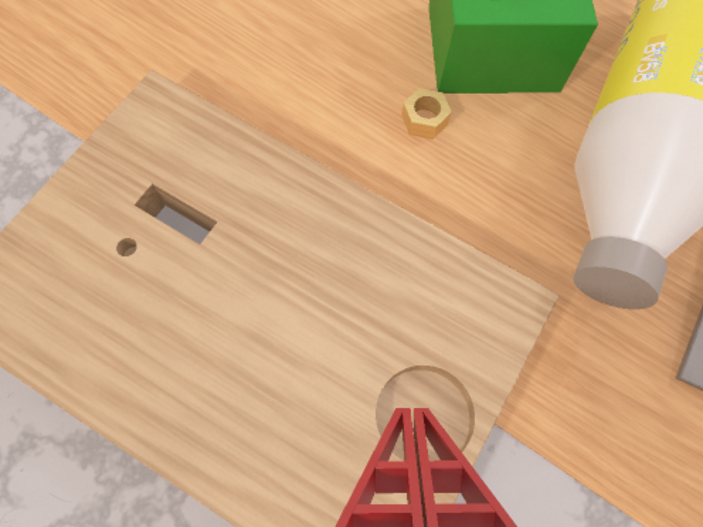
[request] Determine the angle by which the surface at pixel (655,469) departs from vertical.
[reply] 90 deg
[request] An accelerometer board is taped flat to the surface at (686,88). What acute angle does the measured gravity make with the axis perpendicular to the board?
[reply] 13 deg
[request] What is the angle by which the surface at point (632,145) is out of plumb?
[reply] 46 deg
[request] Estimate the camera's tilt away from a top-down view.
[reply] 22 deg
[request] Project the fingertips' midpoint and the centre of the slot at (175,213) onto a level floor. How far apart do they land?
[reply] 12.1 centimetres
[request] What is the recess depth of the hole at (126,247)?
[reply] 0.9 centimetres
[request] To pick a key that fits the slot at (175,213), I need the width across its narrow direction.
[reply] 1.2 centimetres
